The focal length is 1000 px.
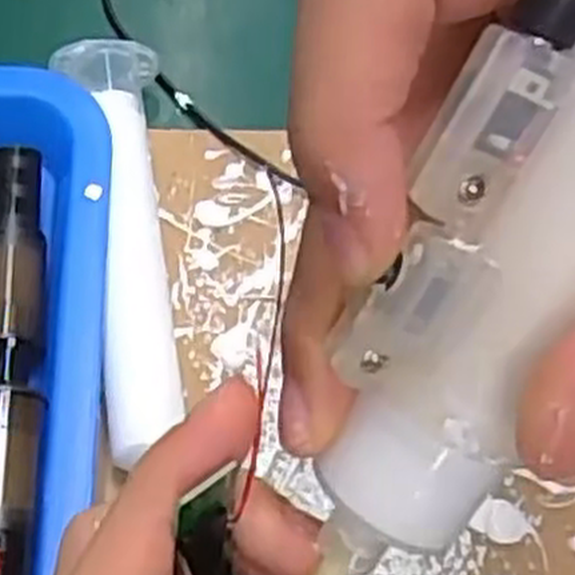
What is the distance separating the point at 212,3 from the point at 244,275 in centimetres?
13.4

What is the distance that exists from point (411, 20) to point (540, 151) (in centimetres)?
2.5

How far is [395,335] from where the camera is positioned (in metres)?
0.145

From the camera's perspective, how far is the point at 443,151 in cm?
13.8

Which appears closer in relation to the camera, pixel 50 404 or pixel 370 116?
pixel 370 116

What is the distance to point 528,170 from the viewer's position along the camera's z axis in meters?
0.138

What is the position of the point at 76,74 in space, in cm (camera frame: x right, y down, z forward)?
(-8.3, -8.4, 38.4)

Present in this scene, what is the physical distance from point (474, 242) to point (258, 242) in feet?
0.767

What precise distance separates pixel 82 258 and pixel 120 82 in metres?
0.095

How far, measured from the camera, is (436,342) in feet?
0.472

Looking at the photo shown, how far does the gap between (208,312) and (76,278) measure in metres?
0.053

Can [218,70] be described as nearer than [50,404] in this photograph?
No

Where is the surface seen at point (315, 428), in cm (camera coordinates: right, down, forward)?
(0.4, 2.1, 15.9)

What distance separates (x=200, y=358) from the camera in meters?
0.349

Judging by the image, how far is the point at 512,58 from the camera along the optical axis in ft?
0.433

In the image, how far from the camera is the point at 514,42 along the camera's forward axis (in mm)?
132

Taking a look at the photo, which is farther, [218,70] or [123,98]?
[218,70]

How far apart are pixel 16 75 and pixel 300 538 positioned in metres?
0.237

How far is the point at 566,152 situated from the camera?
0.450 ft

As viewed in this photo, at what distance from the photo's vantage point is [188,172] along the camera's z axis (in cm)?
38.2

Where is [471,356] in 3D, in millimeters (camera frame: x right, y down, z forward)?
(25, 9, 145)

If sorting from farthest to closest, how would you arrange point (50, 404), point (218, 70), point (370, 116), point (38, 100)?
point (218, 70) → point (38, 100) → point (50, 404) → point (370, 116)

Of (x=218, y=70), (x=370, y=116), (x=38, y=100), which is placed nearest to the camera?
(x=370, y=116)
